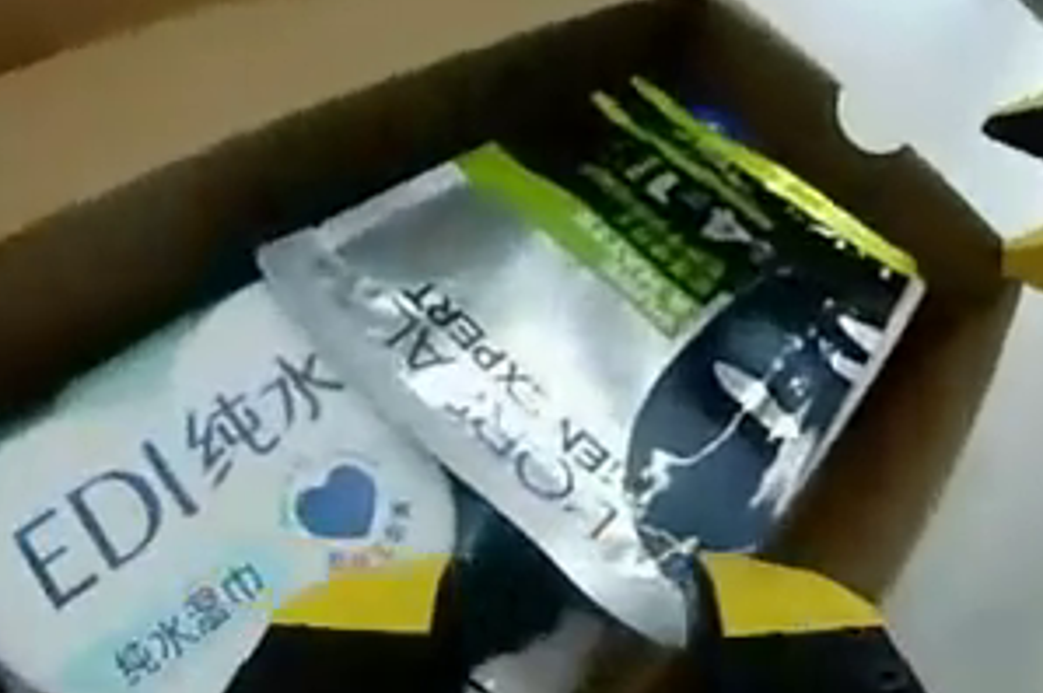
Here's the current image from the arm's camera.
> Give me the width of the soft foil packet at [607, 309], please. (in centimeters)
about 11.8 centimeters
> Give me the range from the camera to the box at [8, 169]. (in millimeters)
about 132 millimeters
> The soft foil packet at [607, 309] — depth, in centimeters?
about 17.3 centimeters
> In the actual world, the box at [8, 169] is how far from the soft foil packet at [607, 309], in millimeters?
about 144 millimeters
